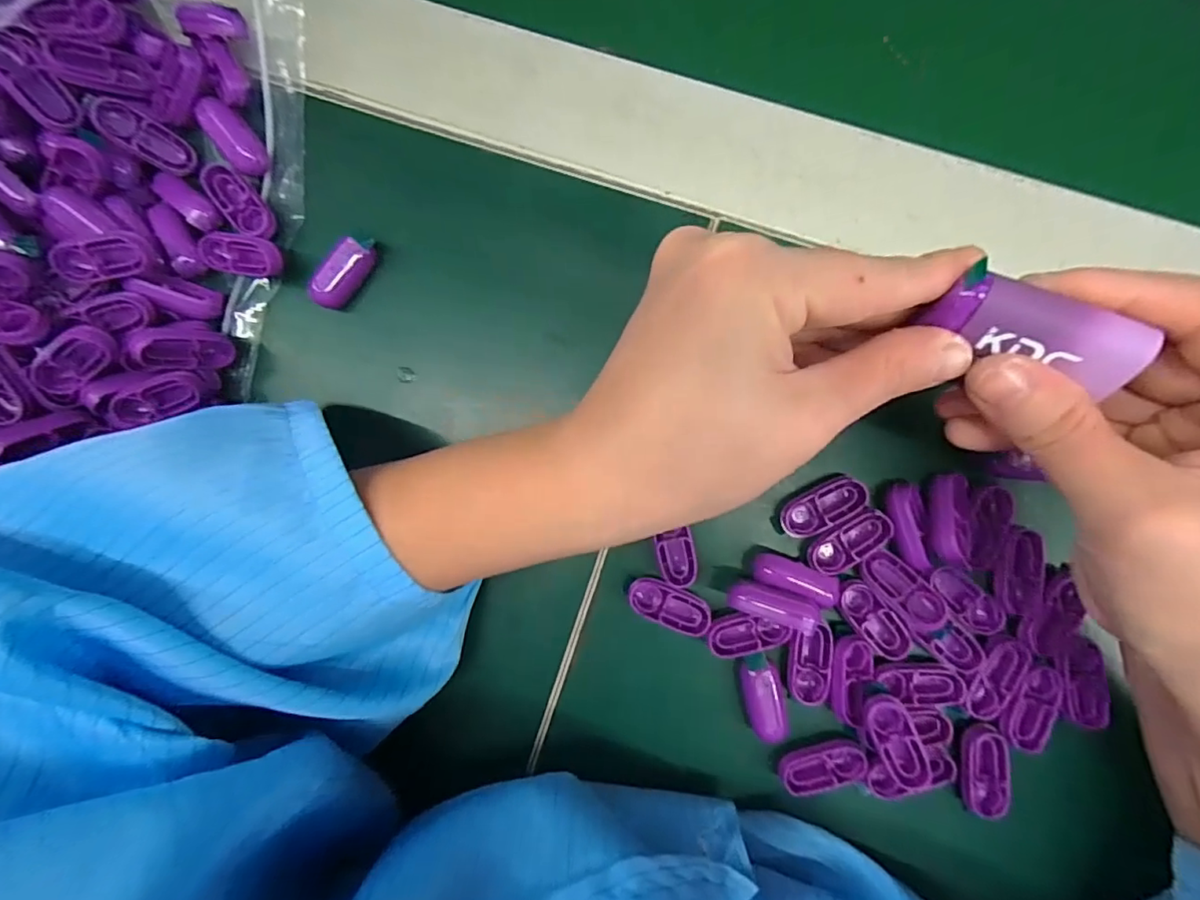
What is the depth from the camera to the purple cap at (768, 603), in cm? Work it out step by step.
Opposite edges: (728, 591), (821, 621)
Actual size across the view ≈ 3.7 cm
Size in pixels = √((821 - 728)² + (621 - 591)²) = 98 px
Focal length ≈ 550 px
Distance = focal length · actual size / size in pixels = 550 · 3.7 / 98 = 20.8 cm
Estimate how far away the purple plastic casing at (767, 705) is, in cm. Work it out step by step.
Opposite edges: (753, 658), (774, 745)
Actual size across the view ≈ 3.5 cm
Size in pixels = √((774 - 753)² + (745 - 658)²) = 89 px
Distance = focal length · actual size / size in pixels = 550 · 3.5 / 89 = 21.6 cm
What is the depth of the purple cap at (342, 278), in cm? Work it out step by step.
Opposite edges: (368, 242), (323, 308)
Actual size across the view ≈ 3.3 cm
Size in pixels = √((368 - 323)² + (308 - 242)²) = 80 px
Distance = focal length · actual size / size in pixels = 550 · 3.3 / 80 = 22.7 cm
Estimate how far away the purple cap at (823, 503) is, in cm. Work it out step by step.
Opposite edges: (780, 527), (865, 485)
Actual size across the view ≈ 3.8 cm
Size in pixels = √((865 - 780)² + (527 - 485)²) = 95 px
Distance = focal length · actual size / size in pixels = 550 · 3.8 / 95 = 22.0 cm
